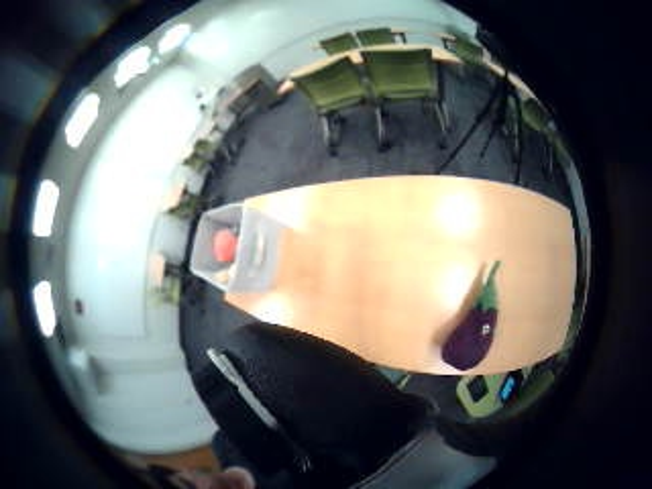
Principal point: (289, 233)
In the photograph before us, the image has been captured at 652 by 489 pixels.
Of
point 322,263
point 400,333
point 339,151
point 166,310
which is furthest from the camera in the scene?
point 166,310

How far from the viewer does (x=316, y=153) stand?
146.4 centimetres

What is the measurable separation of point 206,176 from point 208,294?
7.344 feet

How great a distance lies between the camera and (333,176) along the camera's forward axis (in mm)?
1296

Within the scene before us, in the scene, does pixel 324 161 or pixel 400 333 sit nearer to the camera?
pixel 400 333

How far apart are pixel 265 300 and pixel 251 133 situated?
110.48 inches

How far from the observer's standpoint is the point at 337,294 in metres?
0.365

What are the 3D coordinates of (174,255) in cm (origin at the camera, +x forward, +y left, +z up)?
(238.2, 204.5, -38.2)

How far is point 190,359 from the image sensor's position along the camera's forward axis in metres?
1.886

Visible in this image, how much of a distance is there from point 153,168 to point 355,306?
3.237 metres

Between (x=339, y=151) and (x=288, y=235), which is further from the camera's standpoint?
(x=339, y=151)

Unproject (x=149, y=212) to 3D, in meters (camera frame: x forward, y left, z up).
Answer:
(2.030, 2.304, 0.351)

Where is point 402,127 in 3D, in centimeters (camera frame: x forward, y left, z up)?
(99.5, -96.4, 92.1)

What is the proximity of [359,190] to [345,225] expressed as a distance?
0.104 meters

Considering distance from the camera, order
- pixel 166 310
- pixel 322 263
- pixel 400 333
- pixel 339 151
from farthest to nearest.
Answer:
pixel 166 310 > pixel 339 151 > pixel 322 263 > pixel 400 333

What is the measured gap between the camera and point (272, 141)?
197.4cm

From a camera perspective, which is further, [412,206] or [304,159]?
[304,159]

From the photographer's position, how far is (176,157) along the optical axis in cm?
227.3

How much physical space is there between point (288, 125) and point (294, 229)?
203.2 centimetres

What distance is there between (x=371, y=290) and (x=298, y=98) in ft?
9.258

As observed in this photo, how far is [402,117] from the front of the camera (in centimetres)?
100.1

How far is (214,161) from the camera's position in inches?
106.21

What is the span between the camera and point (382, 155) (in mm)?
1071
